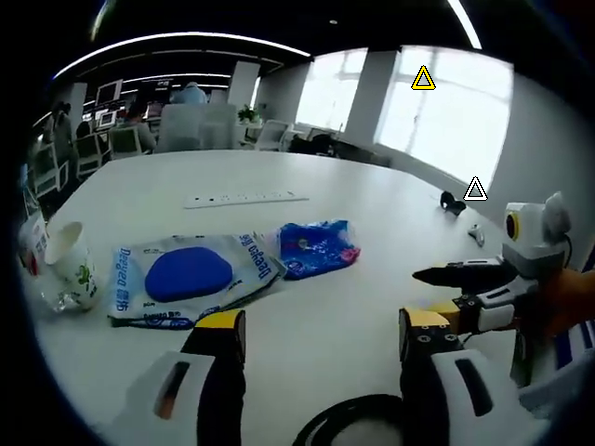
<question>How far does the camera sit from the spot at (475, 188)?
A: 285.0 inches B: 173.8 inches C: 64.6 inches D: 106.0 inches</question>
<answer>C</answer>
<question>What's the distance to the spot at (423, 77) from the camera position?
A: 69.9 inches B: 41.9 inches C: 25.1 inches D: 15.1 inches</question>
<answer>A</answer>
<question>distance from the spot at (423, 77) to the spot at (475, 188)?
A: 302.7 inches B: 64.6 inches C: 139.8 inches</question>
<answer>B</answer>
